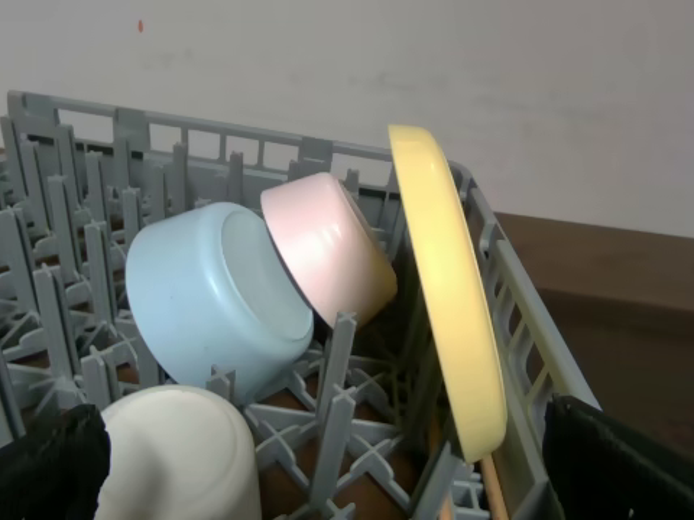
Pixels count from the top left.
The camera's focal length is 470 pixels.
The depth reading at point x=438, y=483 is 22.2 centimetres.
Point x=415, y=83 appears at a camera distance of 55.1 centimetres.
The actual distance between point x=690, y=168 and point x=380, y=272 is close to 54.1 centimetres.
